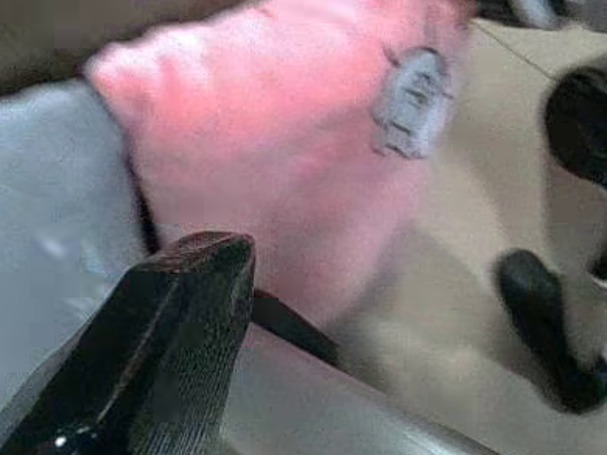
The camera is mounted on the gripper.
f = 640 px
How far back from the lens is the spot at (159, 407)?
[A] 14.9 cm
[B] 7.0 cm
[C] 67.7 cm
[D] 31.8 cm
B
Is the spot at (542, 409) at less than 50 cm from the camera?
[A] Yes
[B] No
B
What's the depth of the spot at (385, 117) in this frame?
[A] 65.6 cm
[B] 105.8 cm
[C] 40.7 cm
C
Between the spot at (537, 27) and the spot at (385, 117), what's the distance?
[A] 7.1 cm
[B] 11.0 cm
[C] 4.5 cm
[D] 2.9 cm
B
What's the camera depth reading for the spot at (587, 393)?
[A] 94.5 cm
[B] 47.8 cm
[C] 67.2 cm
C
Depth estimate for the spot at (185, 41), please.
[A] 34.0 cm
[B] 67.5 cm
A
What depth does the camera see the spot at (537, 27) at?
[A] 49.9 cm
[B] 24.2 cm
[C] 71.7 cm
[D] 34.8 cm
D
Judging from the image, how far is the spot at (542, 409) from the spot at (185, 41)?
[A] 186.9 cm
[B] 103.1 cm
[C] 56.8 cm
C
